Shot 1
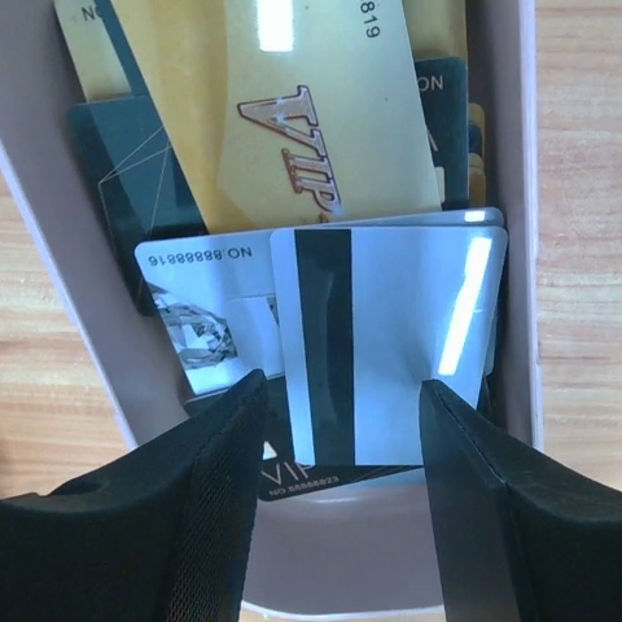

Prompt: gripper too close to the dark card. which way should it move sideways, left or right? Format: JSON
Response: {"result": "left"}

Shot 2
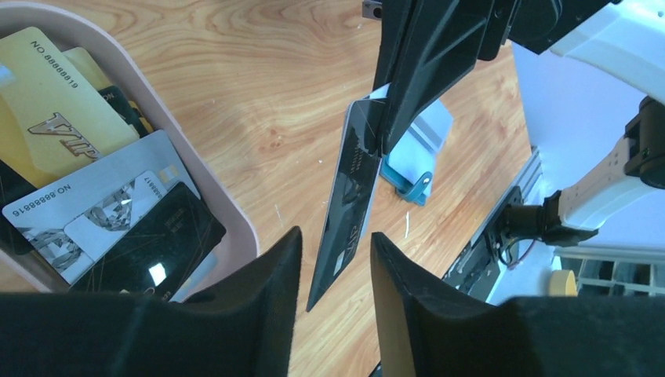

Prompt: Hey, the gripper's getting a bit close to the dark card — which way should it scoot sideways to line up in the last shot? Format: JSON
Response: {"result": "left"}

